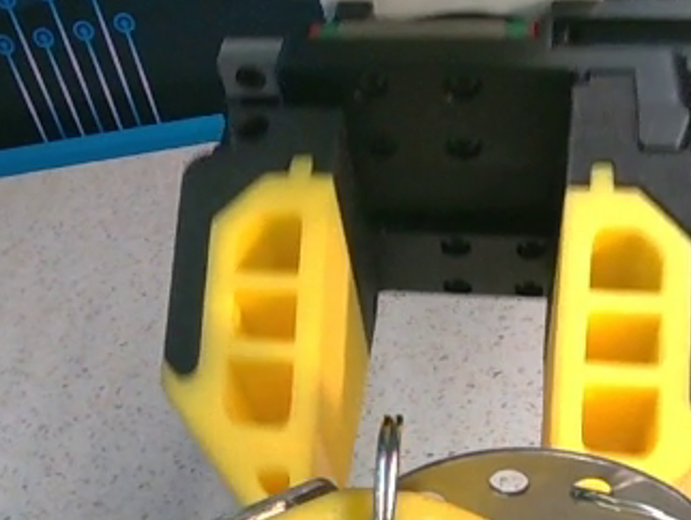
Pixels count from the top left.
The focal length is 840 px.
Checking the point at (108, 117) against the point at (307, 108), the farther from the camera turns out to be the point at (108, 117).
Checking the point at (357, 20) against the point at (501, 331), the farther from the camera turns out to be the point at (501, 331).
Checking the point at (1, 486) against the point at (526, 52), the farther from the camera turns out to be the point at (1, 486).
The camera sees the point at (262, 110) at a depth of 0.15 metres.
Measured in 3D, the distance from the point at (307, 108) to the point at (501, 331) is 0.32 metres.
